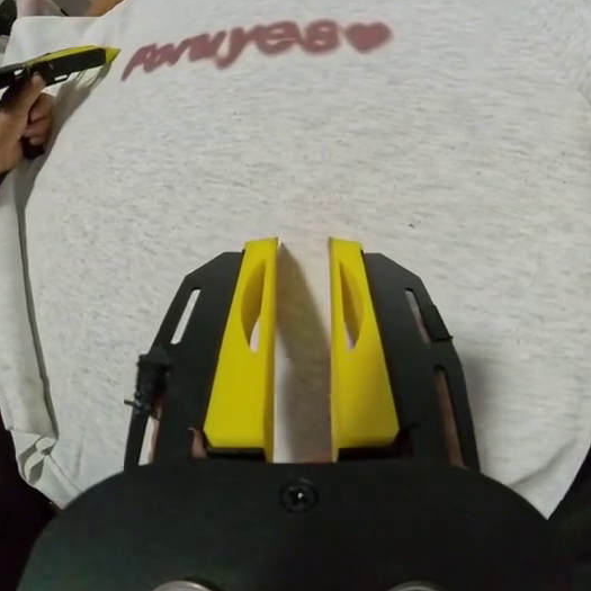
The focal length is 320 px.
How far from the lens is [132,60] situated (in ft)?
0.915

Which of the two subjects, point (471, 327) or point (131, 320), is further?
point (131, 320)

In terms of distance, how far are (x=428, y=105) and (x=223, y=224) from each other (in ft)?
0.512

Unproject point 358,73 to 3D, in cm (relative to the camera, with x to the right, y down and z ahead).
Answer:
(4.4, -15.4, 18.4)

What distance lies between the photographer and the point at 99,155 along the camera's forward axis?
0.266m

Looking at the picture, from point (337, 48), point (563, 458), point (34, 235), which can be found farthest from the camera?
point (34, 235)

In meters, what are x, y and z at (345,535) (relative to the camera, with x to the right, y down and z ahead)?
(0.008, 0.040, 0.045)

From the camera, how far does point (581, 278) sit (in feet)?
0.430

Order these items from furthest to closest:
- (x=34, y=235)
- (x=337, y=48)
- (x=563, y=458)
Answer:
(x=34, y=235), (x=337, y=48), (x=563, y=458)

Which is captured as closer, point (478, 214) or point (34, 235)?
point (478, 214)

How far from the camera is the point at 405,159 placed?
17.0 centimetres

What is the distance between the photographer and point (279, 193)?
194 millimetres

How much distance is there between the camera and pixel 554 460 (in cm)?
12.6

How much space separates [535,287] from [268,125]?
199 millimetres

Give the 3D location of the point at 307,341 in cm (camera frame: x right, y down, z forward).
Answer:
(0.7, 2.6, 17.8)

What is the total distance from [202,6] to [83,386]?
41.4 cm

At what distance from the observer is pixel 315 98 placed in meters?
0.193

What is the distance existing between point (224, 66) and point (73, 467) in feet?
1.301

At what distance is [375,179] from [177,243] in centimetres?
14.2

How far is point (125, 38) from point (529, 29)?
1.494 feet

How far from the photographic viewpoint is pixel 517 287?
0.145 meters

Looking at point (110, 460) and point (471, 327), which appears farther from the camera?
point (110, 460)

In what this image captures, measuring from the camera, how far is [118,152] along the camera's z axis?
255 mm
